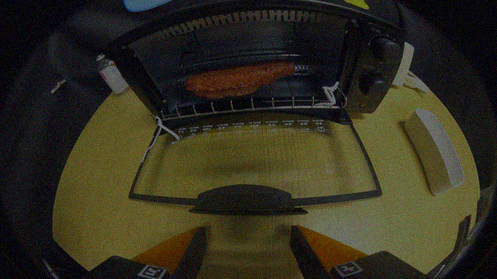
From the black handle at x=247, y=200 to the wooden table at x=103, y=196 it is 28.2 cm.
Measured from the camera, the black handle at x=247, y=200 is 18.0 cm away.
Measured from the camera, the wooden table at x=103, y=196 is 23.9 cm away.
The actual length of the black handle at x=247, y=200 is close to 10.9 cm.
